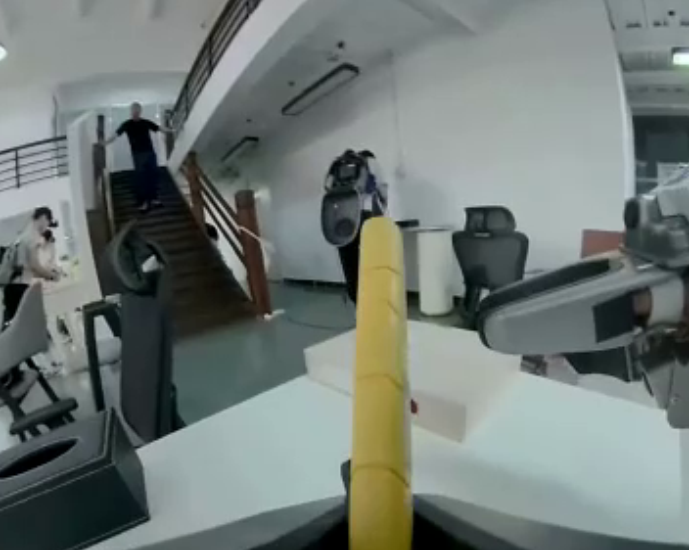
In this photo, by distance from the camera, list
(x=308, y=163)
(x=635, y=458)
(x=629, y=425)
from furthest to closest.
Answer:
(x=308, y=163), (x=629, y=425), (x=635, y=458)

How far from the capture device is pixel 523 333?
5.20 inches

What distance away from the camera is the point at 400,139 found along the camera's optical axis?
288.7 centimetres

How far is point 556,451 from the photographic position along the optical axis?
0.245 metres

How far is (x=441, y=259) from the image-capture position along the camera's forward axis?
2.282m

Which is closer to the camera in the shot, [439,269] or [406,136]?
[439,269]

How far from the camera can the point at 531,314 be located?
0.425 ft

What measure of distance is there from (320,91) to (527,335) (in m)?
3.399

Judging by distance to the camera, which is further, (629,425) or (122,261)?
(122,261)

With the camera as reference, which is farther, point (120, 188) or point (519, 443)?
point (120, 188)

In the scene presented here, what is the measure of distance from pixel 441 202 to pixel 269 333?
1.949 metres

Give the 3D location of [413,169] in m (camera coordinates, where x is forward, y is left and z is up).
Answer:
(2.835, -0.648, 1.039)

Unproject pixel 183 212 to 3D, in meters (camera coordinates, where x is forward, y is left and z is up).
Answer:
(4.374, 2.442, 1.024)

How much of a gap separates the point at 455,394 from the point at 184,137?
5.134 metres

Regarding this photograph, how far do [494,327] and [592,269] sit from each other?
93 millimetres

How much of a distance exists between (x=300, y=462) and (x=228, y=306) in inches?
124.15

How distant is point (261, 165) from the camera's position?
16.686 feet

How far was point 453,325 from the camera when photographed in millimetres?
2118

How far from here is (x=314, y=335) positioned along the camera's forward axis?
2345 millimetres

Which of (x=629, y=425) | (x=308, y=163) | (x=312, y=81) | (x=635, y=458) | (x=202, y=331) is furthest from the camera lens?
(x=308, y=163)

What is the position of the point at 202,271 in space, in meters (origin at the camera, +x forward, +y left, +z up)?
(3.532, 1.731, 0.096)

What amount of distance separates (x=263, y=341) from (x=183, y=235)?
2494 mm

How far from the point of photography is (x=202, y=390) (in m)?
1.630
